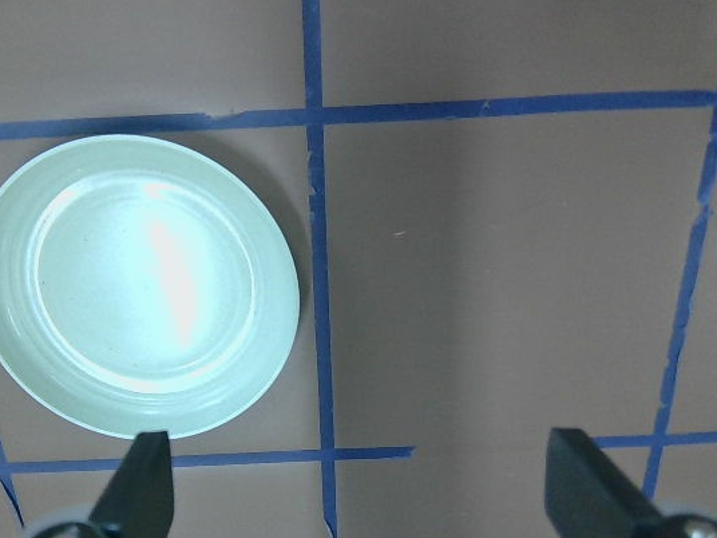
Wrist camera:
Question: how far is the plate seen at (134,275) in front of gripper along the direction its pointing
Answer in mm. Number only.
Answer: 236

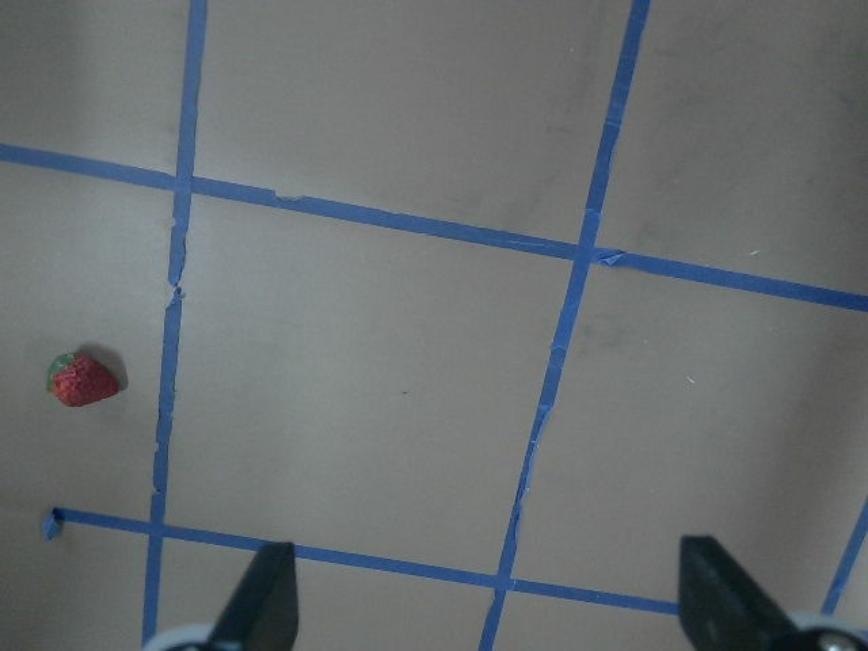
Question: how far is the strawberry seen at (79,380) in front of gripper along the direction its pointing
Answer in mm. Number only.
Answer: 215

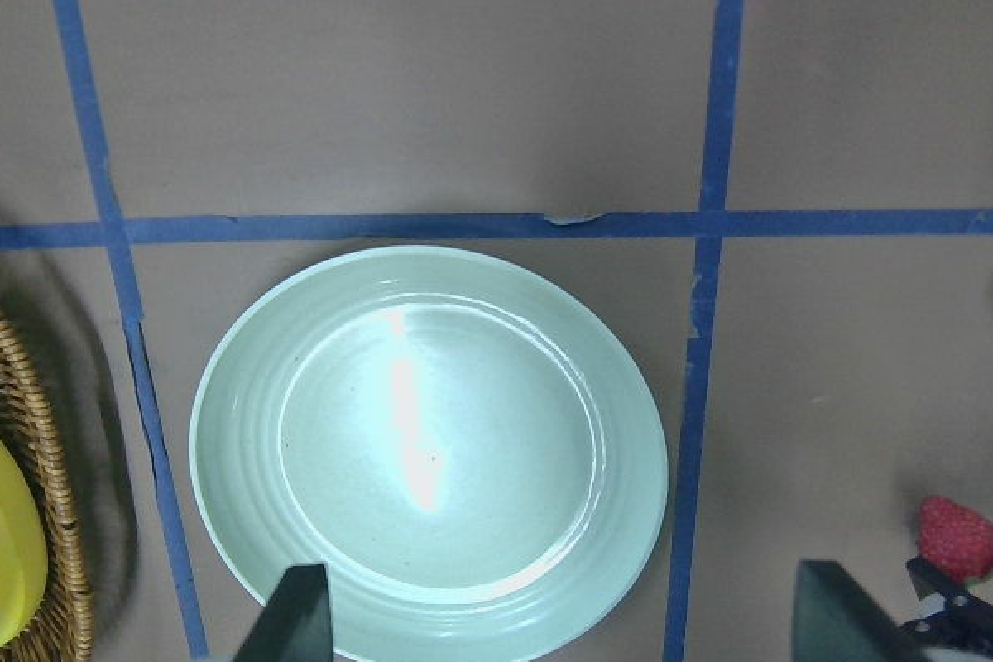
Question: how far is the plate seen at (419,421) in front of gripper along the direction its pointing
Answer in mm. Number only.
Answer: 171

